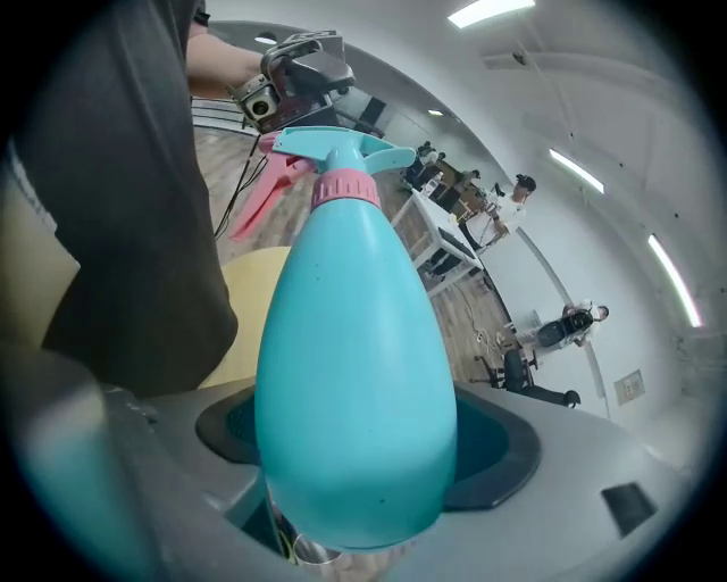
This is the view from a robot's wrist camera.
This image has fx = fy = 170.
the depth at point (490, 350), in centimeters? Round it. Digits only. 243
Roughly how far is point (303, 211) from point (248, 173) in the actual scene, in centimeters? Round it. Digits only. 106
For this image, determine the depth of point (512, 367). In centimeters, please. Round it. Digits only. 152
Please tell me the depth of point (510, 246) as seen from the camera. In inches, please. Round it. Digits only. 150
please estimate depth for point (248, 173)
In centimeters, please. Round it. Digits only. 185
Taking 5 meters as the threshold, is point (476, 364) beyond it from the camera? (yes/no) no
